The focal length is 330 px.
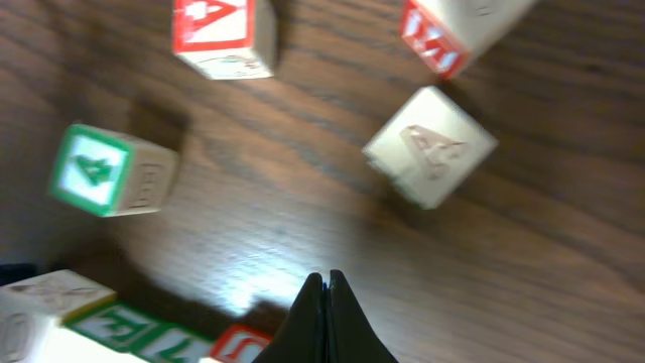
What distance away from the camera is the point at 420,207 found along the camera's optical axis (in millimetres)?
134

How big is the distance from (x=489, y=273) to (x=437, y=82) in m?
0.080

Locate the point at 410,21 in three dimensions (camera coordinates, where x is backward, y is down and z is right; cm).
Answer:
(-12.2, -5.9, 3.4)

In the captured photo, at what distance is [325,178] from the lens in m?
0.141

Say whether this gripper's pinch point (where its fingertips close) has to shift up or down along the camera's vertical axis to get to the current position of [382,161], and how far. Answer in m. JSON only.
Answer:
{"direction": "up", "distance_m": 0.041}

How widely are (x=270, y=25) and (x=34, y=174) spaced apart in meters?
0.140

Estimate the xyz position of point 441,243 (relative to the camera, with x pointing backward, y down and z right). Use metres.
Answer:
(-0.133, 0.026, 0.050)

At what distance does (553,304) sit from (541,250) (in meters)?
0.021

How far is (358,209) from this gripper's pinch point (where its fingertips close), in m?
0.052

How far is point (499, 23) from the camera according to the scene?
0.345 ft

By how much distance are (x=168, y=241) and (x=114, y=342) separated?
0.144 feet

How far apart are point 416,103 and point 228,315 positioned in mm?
118

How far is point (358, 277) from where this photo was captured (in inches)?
5.40

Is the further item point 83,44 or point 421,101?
point 83,44

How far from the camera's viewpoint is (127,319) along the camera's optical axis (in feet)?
0.466

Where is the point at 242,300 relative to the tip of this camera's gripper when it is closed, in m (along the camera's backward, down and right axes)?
(-0.050, 0.019, -0.034)

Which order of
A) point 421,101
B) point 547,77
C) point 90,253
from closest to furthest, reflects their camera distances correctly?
point 421,101 → point 547,77 → point 90,253

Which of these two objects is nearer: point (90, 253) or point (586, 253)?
point (586, 253)

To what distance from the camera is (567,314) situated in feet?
0.410

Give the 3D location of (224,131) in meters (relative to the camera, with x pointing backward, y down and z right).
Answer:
(-0.149, -0.022, -0.043)

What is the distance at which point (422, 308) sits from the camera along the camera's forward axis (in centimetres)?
13.3

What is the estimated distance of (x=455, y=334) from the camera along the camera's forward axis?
131 mm

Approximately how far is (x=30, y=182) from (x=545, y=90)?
241 mm

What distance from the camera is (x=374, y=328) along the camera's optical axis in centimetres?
13.6

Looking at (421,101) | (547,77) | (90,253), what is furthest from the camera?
(90,253)

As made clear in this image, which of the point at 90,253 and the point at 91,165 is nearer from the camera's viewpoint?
the point at 91,165

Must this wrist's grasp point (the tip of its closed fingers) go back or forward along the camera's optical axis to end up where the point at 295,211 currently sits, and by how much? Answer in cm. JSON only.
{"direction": "forward", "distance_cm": 4.7}
